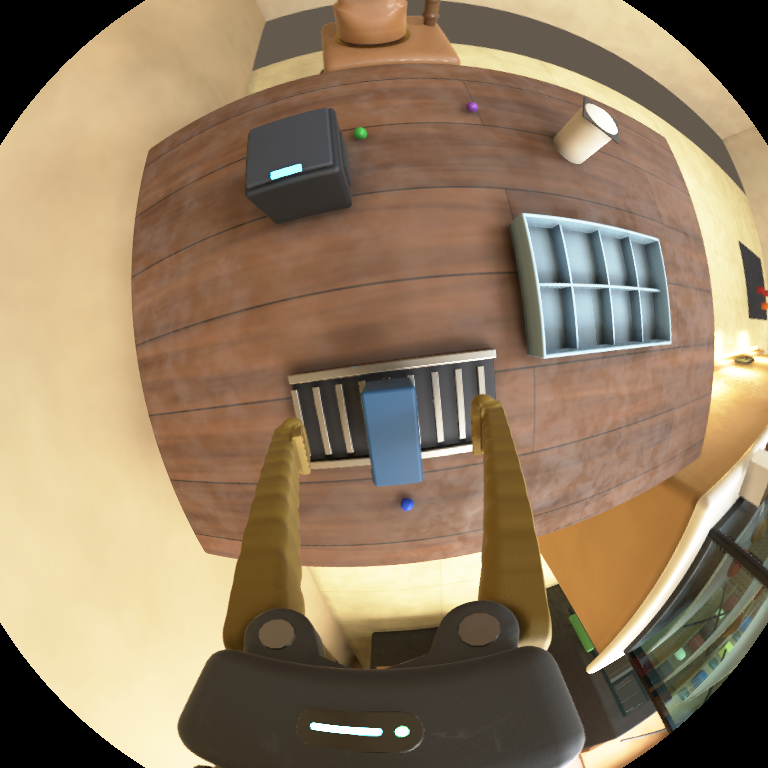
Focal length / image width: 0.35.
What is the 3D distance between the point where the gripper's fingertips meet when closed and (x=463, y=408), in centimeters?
11.5

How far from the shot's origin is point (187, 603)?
1.509 feet

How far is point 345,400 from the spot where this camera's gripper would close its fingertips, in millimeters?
97

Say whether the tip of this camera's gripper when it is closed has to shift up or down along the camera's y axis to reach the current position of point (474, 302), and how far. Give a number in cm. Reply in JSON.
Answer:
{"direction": "up", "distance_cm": 13.4}

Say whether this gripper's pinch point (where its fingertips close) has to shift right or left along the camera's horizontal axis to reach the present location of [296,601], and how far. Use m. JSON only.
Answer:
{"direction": "left", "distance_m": 0.033}

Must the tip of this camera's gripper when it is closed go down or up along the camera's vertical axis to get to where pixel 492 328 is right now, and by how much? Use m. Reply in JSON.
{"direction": "up", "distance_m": 0.105}

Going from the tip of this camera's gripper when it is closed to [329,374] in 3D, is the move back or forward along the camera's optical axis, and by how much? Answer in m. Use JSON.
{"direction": "forward", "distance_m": 0.067}

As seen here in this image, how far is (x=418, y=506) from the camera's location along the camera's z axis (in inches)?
13.75

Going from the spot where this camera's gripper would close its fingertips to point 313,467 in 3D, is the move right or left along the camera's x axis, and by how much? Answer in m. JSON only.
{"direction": "left", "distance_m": 0.091}

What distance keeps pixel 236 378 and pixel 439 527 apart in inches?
13.86

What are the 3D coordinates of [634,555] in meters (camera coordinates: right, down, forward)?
(0.796, 0.545, 0.474)

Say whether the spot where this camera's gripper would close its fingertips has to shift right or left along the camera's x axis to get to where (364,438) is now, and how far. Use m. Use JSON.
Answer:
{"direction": "left", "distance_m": 0.027}

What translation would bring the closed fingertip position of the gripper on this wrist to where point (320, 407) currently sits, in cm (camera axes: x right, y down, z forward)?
(-7.7, -1.1, 7.7)

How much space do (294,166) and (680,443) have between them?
0.812 meters

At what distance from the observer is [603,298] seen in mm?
276

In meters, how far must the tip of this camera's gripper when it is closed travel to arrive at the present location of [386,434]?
0.021

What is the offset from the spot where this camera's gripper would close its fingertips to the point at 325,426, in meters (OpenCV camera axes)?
(-0.072, 0.011, 0.081)

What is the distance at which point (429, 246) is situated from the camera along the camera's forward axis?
288 mm

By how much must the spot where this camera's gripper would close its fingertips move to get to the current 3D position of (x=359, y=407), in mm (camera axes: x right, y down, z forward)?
(-32, -11, 83)

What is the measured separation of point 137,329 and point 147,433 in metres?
0.390
